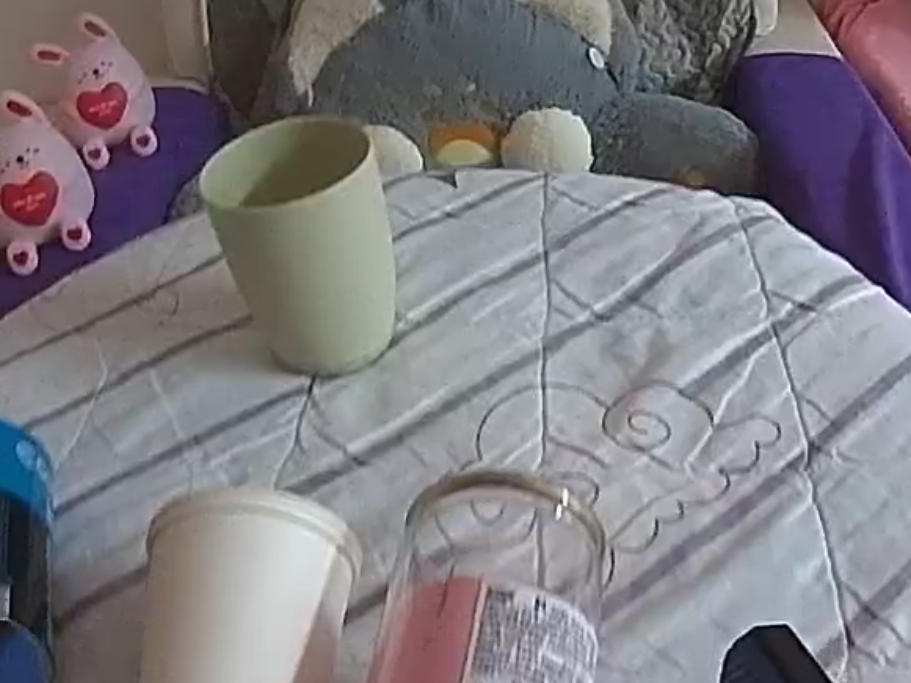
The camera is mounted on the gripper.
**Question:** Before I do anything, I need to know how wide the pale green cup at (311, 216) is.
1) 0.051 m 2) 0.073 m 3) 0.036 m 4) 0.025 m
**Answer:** 2) 0.073 m

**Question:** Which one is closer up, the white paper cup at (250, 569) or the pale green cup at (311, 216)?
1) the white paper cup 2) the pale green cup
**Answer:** 1) the white paper cup

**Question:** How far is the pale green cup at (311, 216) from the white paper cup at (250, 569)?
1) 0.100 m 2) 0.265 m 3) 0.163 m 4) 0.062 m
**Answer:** 3) 0.163 m

